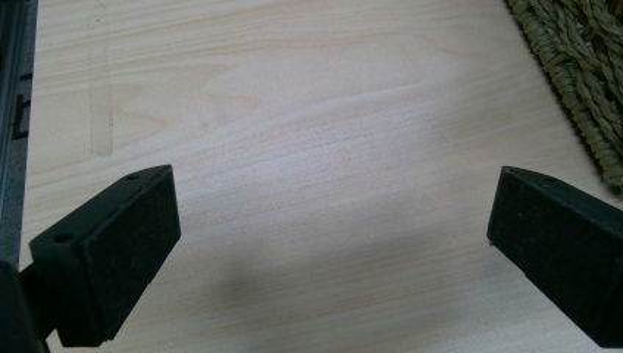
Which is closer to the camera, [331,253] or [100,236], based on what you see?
[100,236]

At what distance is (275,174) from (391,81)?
0.216 ft

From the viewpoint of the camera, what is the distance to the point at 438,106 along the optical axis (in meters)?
0.14

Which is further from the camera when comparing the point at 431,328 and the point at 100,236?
the point at 431,328

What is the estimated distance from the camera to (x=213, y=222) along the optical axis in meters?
0.12

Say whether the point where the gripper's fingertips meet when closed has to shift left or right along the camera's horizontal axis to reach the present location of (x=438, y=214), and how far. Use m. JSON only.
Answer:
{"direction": "right", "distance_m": 0.038}

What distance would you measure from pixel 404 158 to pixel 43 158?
0.496 ft

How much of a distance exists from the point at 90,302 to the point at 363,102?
11.6cm

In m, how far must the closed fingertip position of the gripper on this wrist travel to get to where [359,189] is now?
0.02

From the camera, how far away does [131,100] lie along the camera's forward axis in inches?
5.58

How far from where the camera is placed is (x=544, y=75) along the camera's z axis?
0.14m

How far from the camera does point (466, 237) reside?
0.12m

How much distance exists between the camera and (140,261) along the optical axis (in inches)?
2.86

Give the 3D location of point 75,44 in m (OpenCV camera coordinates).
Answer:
(-0.114, -0.064, 0.153)

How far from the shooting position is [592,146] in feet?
0.40

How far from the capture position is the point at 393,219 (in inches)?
4.77

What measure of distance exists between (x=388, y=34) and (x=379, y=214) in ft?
0.28

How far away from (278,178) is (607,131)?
4.84 inches

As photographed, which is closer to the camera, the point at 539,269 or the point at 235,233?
the point at 539,269

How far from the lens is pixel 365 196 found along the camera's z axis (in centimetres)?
12.4

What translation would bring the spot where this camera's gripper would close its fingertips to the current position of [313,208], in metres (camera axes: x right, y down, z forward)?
(-0.009, 0.010, 0.012)

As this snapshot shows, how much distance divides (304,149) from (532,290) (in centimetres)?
9.8

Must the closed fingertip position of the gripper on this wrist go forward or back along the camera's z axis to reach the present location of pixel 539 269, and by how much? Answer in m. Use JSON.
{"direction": "back", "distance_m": 0.035}

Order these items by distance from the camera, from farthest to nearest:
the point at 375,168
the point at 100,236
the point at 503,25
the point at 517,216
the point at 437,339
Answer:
the point at 503,25 → the point at 375,168 → the point at 437,339 → the point at 517,216 → the point at 100,236

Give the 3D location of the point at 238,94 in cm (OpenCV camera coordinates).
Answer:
(-3.2, -3.6, 14.1)

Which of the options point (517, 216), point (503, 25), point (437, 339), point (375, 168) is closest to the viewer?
point (517, 216)

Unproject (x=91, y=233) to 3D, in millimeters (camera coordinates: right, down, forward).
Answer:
(-41, 10, 59)
